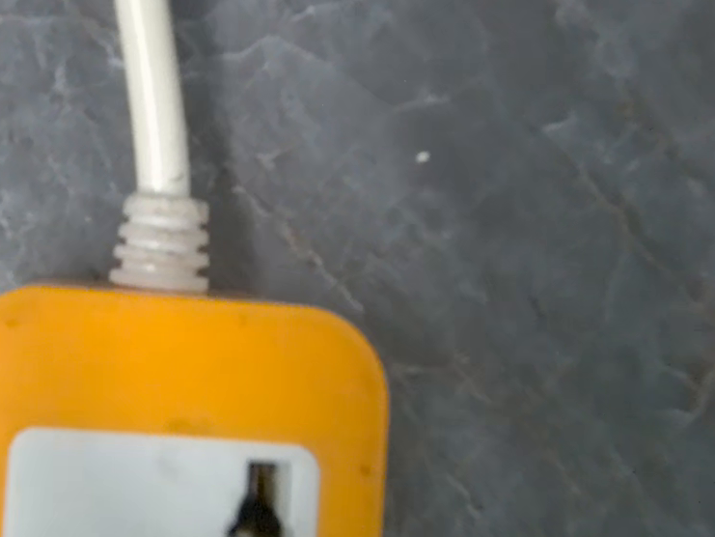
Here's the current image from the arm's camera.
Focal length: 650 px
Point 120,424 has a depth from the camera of 64 millimetres.
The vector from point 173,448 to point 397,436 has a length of 51 millimetres.
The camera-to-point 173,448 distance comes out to 66 millimetres.
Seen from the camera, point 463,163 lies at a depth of 116 millimetres.
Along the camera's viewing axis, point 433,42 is 114 millimetres out.
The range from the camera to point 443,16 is 115 millimetres.
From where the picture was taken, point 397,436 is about 111 millimetres away.
